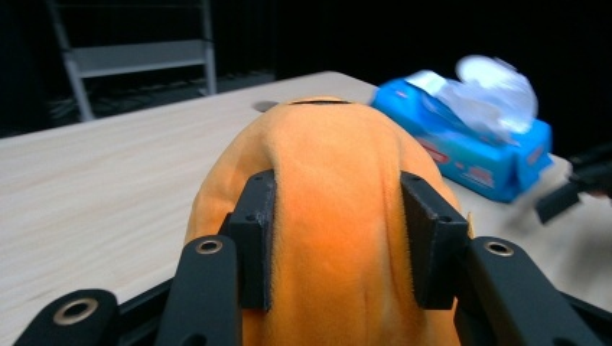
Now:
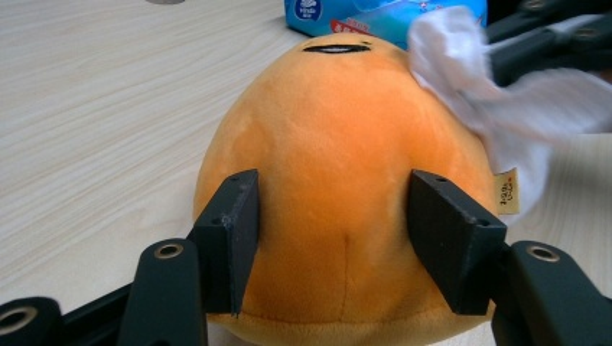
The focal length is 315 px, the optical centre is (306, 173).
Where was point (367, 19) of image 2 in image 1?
[435, 140]
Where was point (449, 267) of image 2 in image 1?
on the gripper
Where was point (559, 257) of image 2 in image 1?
on the gripper
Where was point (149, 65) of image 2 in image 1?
hidden
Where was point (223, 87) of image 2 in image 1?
hidden
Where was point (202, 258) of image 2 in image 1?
on the gripper
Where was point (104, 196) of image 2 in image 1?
hidden
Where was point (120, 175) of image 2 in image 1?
hidden
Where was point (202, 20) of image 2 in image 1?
hidden
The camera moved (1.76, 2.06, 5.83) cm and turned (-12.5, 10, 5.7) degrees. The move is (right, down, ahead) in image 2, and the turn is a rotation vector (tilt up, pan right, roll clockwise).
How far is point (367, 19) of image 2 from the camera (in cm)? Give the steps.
In image 1: (435, 140)
Lens distortion: small
Corrected for the turn = (435, 140) rotated by (12.5, -10, -5.7) degrees = (372, 61)
Disparity in y = 61 - 19 = 42 px
Pixels from centre = 61 - 173 = -112 px
Depth = (focal length * move down - pixels from centre * move ahead) / disparity = (315 * 2.06 - (-112) * 5.83) / 42 = (648.9 - (-652.96)) / 42 = 1301.86 / 42 = 31.0 cm
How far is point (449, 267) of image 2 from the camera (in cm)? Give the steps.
In image 1: it moves with the camera, so can't triangulate
Depth by eye ≈ 7.5 cm
